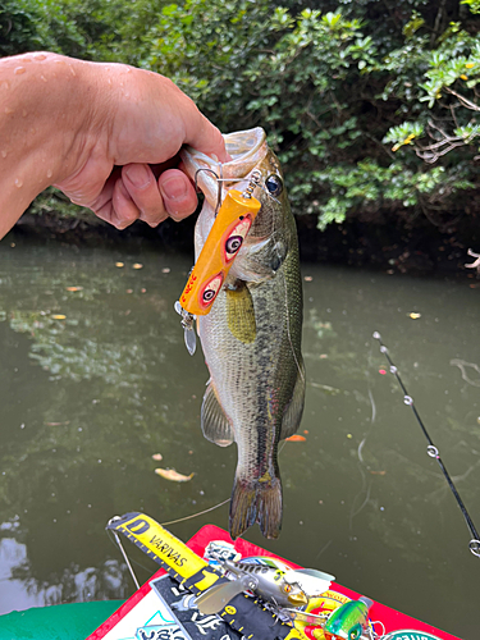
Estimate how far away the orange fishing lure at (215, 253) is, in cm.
28.9
